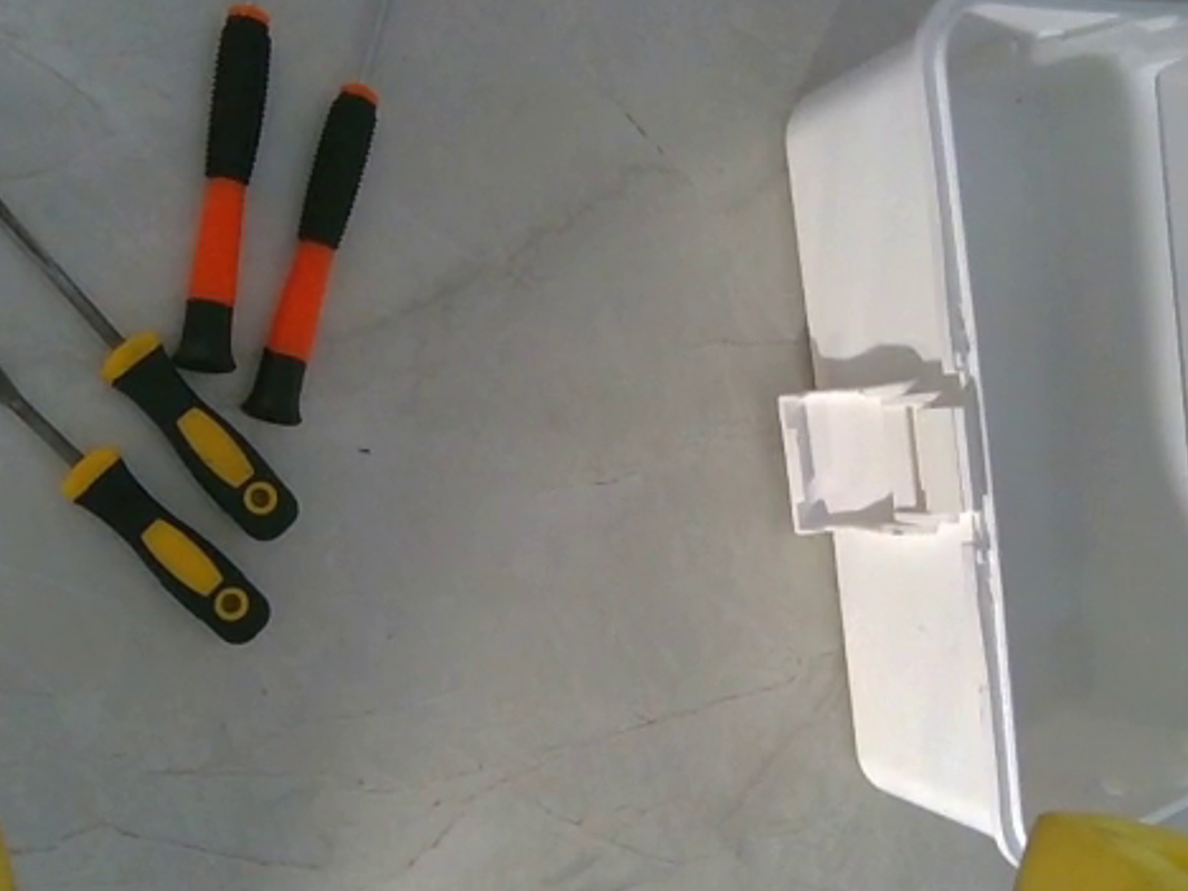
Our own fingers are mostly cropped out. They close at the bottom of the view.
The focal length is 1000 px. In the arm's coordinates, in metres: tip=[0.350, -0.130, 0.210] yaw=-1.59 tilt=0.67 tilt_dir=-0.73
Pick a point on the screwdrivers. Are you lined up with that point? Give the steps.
Screwdrivers: pixel (316, 242)
Going straight down, the gripper lands at: (180, 650)
Offset right in the picture ~ 0.033 m
Offset up in the picture ~ 0.108 m
Picture right, in the arm's axes = (cos(yaw), sin(yaw)) = (cos(-1.59), sin(-1.59)) = (-0.019, -1.000)
Picture up, in the arm's axes = (-sin(yaw), cos(yaw)) = (1.000, -0.019)
Move = offset right * picture right + offset up * picture up = 0.033 * (-0.019, -1.000) + 0.108 * (1.000, -0.019) = (0.107, -0.035) m
Goal = tip + move = (0.350, -0.130) + (0.107, -0.035) = (0.457, -0.165) m
Length of the move = sqrt(0.107**2 + (-0.035)**2) = 0.113 m
Lined up (within 0.02 m)? 0.113 >= 0.02, so no
